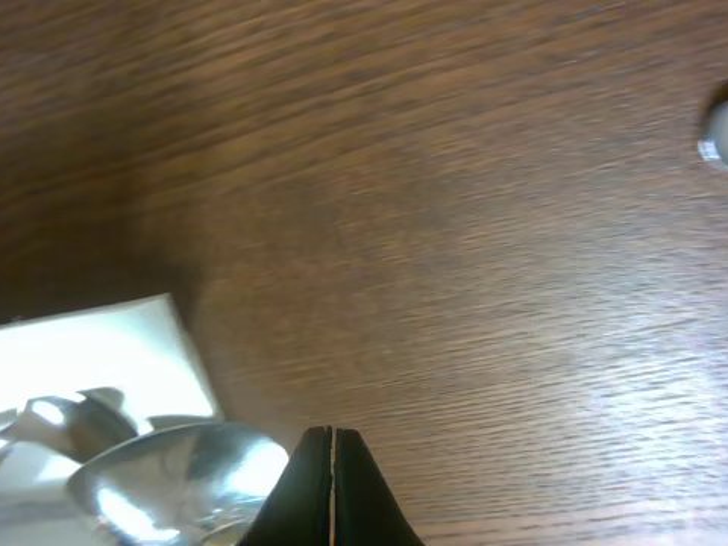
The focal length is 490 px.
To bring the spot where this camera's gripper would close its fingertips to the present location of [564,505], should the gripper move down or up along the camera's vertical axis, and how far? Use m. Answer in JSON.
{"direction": "down", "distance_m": 0.049}

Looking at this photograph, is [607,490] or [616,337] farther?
[607,490]

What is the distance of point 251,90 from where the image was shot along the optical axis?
0.13 meters

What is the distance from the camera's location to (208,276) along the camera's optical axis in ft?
0.51

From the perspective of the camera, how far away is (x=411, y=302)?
0.508ft

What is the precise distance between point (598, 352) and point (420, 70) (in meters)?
0.10

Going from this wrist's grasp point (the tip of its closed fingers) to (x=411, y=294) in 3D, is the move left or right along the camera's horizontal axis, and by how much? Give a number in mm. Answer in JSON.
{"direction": "right", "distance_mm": 21}

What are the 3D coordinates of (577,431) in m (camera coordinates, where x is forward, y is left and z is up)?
(0.169, -0.071, -0.053)

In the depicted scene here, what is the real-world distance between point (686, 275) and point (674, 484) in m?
0.08

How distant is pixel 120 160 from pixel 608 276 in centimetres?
14.9

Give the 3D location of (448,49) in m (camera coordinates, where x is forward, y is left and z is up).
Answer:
(0.128, -0.021, 0.058)

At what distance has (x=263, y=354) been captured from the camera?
0.541ft

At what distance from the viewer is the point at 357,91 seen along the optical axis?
13.2 cm

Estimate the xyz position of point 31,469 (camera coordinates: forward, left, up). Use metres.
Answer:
(0.186, 0.133, -0.079)

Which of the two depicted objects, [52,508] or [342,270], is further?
[52,508]

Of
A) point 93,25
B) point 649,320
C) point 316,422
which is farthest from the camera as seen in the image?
point 316,422

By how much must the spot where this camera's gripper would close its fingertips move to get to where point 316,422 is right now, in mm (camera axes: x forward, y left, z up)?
(79, 10, -19)

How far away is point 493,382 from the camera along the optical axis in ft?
0.54

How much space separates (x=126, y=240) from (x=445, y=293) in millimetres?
102

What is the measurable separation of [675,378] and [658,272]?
0.04m

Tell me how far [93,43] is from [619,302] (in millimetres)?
169

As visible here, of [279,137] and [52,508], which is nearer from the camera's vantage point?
[279,137]

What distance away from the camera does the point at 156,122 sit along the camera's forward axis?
138 mm

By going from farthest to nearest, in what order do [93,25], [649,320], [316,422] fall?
[316,422] > [649,320] > [93,25]

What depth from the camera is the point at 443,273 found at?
15.1 cm

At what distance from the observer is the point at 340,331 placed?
16.0 cm

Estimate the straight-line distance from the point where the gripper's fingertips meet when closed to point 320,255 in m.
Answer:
0.07
